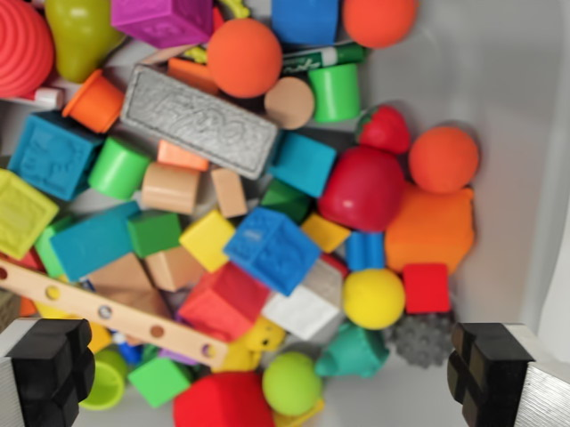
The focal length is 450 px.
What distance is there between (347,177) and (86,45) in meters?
0.234

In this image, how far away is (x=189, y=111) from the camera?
0.367 meters

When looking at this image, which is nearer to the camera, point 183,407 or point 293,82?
point 293,82

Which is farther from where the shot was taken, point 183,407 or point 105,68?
point 183,407

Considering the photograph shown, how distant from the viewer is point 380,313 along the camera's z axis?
0.425 meters

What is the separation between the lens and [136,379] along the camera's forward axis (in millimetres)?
453

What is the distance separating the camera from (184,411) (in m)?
0.454

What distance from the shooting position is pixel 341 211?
1.262ft

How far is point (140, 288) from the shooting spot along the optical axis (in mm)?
439

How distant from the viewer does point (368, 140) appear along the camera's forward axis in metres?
0.400

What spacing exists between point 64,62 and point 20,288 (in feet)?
0.669

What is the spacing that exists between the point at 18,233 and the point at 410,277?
35.2 centimetres

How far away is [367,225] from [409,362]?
0.516 feet

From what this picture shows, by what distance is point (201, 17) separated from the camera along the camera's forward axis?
13.93 inches

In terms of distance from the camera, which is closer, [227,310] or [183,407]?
[227,310]

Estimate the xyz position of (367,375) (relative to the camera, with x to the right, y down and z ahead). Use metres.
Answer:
(0.076, 0.162, 0.456)

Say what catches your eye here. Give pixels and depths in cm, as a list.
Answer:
- yellow ball [373,298]: 42.4 cm
- bin [525,133]: 36.4 cm
- lime-green ball [291,383]: 44.8 cm

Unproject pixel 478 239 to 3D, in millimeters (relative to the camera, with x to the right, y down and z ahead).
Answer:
(174, 23, 423)
